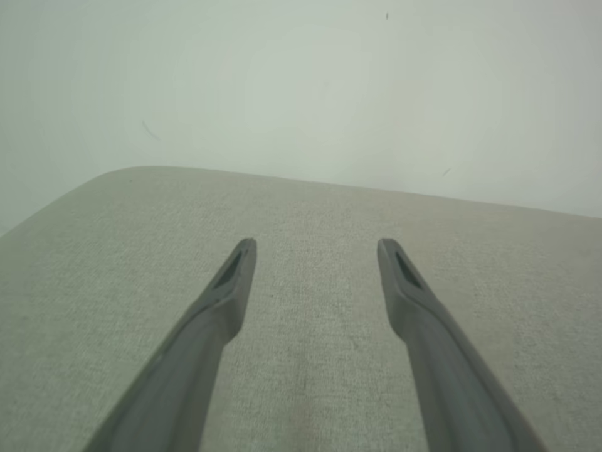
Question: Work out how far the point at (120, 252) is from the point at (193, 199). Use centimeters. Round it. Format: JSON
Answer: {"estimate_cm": 11}

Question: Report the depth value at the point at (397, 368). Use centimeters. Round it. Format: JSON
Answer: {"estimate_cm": 20}

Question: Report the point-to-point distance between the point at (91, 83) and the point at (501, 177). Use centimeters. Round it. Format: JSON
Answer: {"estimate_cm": 77}

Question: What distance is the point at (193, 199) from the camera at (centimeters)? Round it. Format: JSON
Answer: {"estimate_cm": 37}

